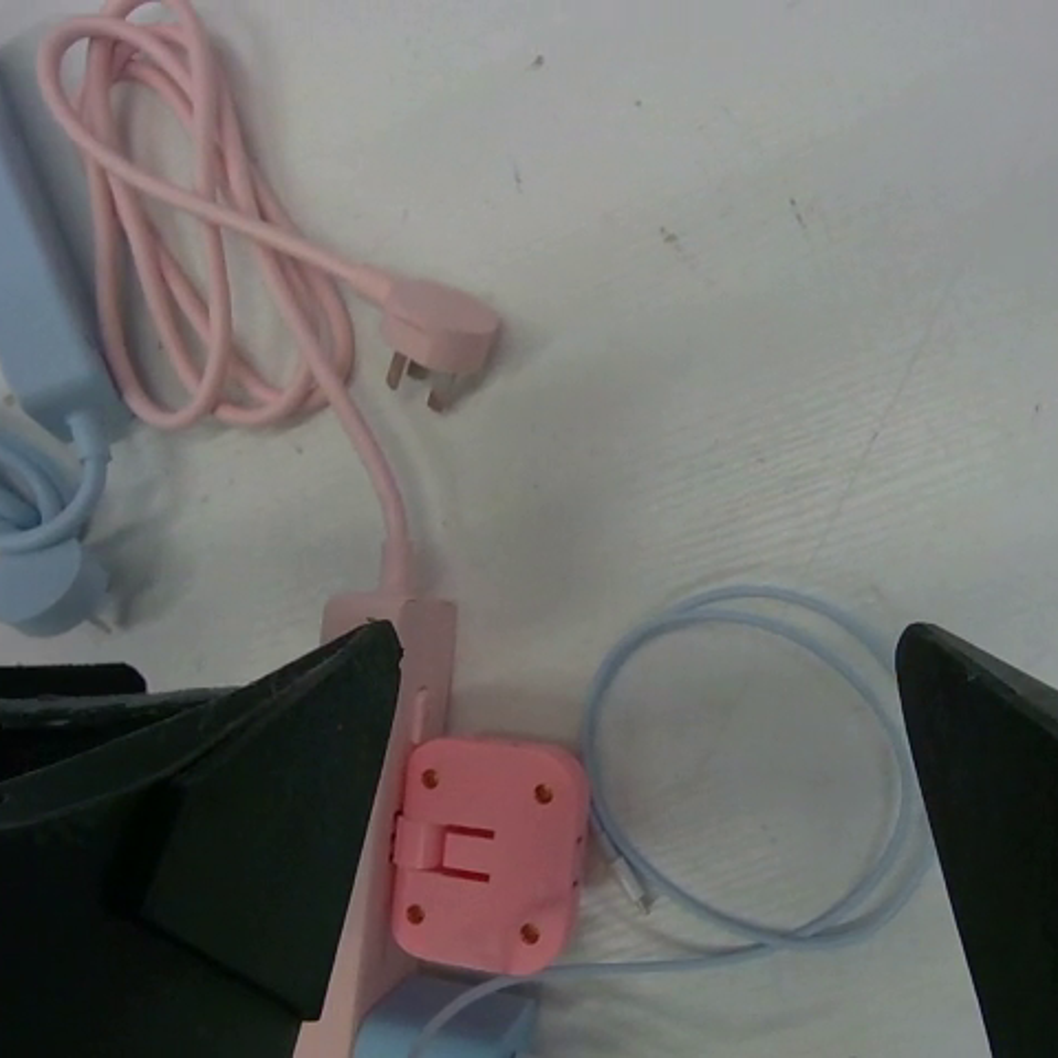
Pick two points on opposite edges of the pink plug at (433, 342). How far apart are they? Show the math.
Real size ≈ 3.4 cm
Edge pixels: (385, 318), (483, 367)
Size in pixels = √((483 - 385)² + (367 - 318)²) = 110 px
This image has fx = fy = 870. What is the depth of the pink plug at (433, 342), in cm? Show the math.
Distance from the camera = focal length · real size / size in pixels = 870 · 3.4 / 110 = 26.9 cm
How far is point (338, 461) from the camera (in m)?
0.311
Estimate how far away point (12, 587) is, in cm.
29.8
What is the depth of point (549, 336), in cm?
29.6
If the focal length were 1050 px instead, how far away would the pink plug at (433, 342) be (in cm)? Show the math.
Distance from the camera = focal length · real size / size in pixels = 1050 · 3.4 / 110 = 32.5 cm
